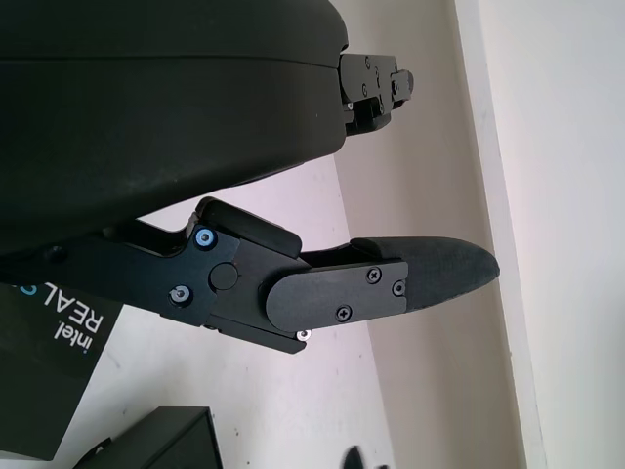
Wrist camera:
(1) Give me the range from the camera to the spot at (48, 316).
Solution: 11.3 cm
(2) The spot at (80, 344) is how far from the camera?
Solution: 12.1 cm
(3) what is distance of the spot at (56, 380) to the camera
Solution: 11.2 cm
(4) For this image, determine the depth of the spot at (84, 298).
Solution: 12.5 cm
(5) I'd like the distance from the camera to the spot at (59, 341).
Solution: 11.5 cm
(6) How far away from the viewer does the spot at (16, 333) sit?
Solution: 10.4 cm
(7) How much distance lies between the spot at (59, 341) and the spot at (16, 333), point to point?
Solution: 1.3 cm
